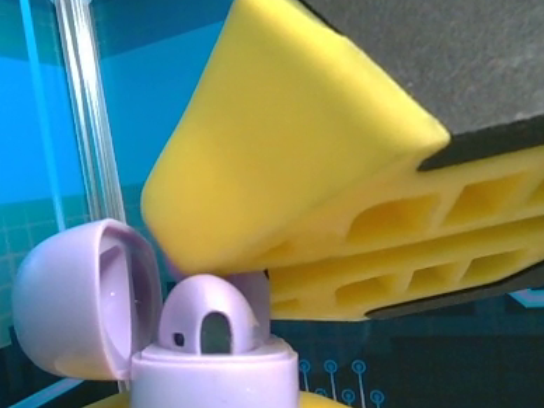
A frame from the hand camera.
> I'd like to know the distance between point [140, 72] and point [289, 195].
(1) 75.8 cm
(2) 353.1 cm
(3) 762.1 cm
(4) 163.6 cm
(1) 75.8 cm
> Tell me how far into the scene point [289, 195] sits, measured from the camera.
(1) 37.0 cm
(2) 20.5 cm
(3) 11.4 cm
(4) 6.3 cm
(4) 6.3 cm
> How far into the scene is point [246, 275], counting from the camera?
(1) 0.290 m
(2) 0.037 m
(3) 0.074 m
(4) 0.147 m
(3) 0.074 m
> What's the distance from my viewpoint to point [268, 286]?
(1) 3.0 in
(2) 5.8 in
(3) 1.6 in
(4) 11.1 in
(1) 3.0 in
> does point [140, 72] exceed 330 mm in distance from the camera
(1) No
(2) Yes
(2) Yes
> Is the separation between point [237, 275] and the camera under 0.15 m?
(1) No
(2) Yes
(2) Yes
